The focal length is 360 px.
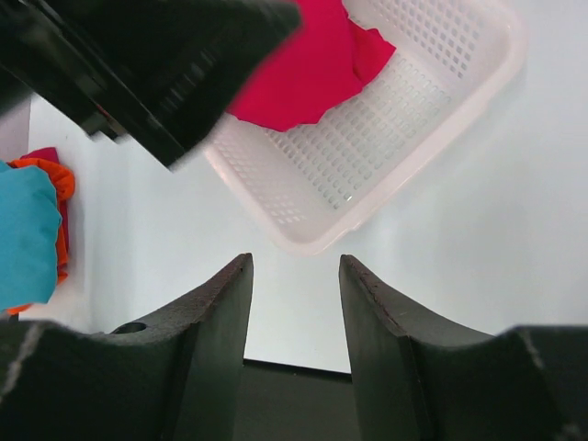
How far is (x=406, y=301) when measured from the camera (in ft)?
0.31

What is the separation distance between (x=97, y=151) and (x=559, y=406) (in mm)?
663

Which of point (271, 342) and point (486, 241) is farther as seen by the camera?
point (271, 342)

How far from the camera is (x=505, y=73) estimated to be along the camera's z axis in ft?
0.89

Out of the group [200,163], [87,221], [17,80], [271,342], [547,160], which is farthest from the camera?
[87,221]

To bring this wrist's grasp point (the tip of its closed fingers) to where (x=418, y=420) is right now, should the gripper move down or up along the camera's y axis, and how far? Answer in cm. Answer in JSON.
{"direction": "down", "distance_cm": 1.7}

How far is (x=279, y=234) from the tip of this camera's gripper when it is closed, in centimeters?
18.4

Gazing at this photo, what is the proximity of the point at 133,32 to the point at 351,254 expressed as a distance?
0.32 m

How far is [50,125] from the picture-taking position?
0.63 meters

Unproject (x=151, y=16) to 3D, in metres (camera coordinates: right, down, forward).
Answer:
(-0.051, -0.071, 0.123)

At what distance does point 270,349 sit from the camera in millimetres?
438

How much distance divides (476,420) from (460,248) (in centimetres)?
35.0

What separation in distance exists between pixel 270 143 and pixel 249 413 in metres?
0.34

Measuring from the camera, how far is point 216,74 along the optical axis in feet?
0.49

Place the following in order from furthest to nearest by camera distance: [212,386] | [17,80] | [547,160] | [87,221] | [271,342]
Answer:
1. [87,221]
2. [271,342]
3. [547,160]
4. [17,80]
5. [212,386]

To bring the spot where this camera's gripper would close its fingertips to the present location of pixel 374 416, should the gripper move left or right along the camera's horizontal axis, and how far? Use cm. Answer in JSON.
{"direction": "right", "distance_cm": 1.9}

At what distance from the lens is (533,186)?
0.34 m

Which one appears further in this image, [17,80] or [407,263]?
[407,263]

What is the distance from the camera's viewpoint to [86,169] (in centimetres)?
58.7

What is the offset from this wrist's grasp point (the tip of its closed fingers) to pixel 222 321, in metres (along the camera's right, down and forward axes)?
(-0.019, 0.009, -0.055)

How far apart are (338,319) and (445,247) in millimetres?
140

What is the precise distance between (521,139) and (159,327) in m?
0.38

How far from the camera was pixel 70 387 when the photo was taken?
0.04 m

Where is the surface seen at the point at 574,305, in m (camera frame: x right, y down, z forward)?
(0.251, 0.075, 0.323)

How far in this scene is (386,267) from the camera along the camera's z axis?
390mm

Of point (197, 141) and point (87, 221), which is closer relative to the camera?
point (197, 141)

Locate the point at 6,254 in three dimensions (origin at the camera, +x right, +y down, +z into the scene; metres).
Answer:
(-0.420, 0.045, 0.512)
